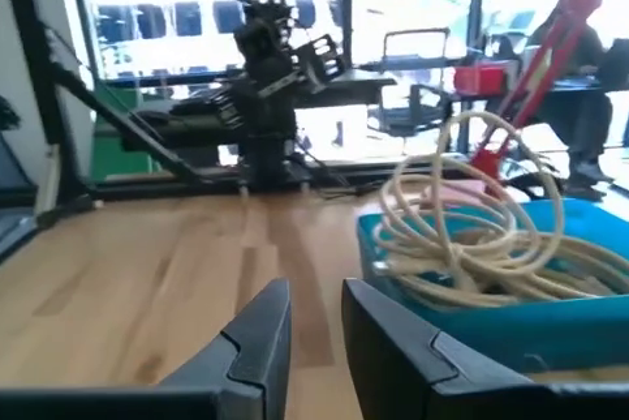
Input: How far must I push the gripper forward so the fingertips line up with the blue bin at pixel [587, 333]?
Output: Roughly 0.165 m ahead of the tips.
Input: how much to move the arm left or right and up or down so it lines up with the blue bin at pixel [587, 333]
Output: Shift 0.215 m to the right and 0.130 m down.
